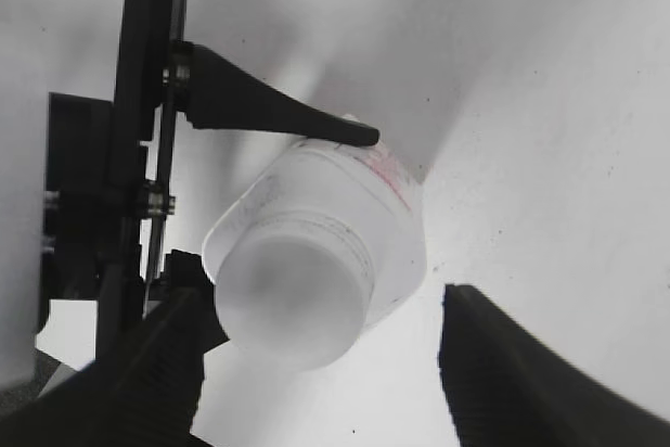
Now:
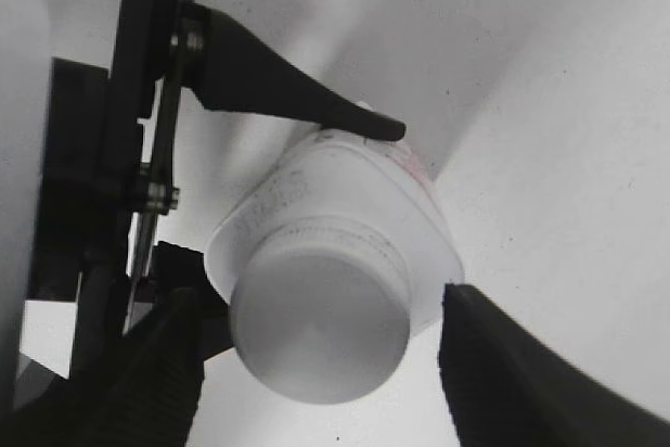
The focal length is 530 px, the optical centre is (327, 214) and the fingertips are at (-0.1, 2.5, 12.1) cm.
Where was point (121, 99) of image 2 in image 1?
[123, 126]
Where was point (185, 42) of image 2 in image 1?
[175, 74]
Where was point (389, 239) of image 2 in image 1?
[349, 227]
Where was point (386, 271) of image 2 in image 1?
[342, 253]
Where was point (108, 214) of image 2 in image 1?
[115, 220]
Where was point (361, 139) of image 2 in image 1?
[334, 145]
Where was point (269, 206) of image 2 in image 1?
[250, 207]
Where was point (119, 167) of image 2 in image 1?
[124, 182]
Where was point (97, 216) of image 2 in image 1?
[105, 222]
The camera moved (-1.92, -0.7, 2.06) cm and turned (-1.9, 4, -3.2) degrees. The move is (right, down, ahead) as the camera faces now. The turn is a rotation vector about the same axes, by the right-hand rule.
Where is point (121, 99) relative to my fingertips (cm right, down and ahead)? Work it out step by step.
Same point in image 1: (123, 126)
Lens distortion: small
With the camera's turn undone = (123, 126) rotated by (1.9, -4, 3.2) degrees = (84, 92)
Shift in x = 84 - 121 = -37 px
Pixels from centre = 84 - 327 = -243 px
Depth = (focal length · move right - pixels from centre · move ahead) / shift = (530 · (-1.92) - (-243) · 2.06) / (-37) = (-1017.6 - (-500.58)) / (-37) = -517.02 / (-37) = 14.0 cm
Right of the camera = (x - centre x) · depth / focal length = (121 - 327) · 14.0 / 530 = -5.4 cm
Down from the camera = (y - centre y) · depth / focal length = (99 - 214) · 14.0 / 530 = -3.0 cm
Offset = (right, down, depth) - fingertips = (-5.4, -3.0, 14.0) - (-0.1, 2.5, 12.1) = (-5.3, -5.5, 1.9) cm
Would closing now pinch that exact spot? no
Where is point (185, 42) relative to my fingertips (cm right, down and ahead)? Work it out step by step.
Same point in image 1: (175, 74)
Lens distortion: small
With the camera's turn undone = (175, 74) rotated by (1.9, -4, 3.2) degrees = (141, 42)
Shift in x = 141 - 185 = -44 px
Pixels from centre = 141 - 327 = -186 px
Depth = (focal length · move right - pixels from centre · move ahead) / shift = (530 · (-1.92) - (-186) · 2.06) / (-44) = (-1017.6 - (-383.16)) / (-44) = -634.44 / (-44) = 14.4 cm
Right of the camera = (x - centre x) · depth / focal length = (185 - 327) · 14.4 / 530 = -3.9 cm
Down from the camera = (y - centre y) · depth / focal length = (42 - 214) · 14.4 / 530 = -4.7 cm
Offset = (right, down, depth) - fingertips = (-3.9, -4.7, 14.4) - (-0.1, 2.5, 12.1) = (-3.8, -7.2, 2.3) cm
Would closing now pinch that exact spot? no
